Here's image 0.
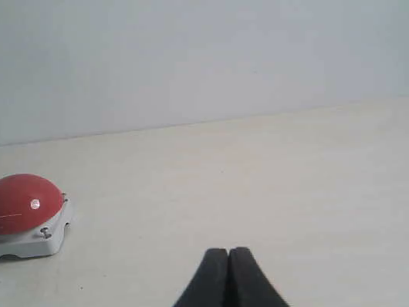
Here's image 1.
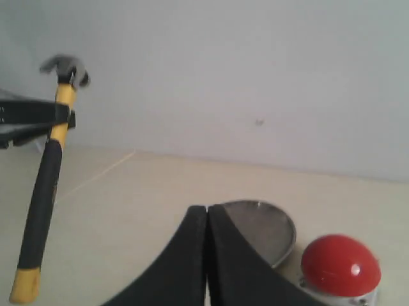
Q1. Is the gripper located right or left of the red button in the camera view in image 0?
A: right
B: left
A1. A

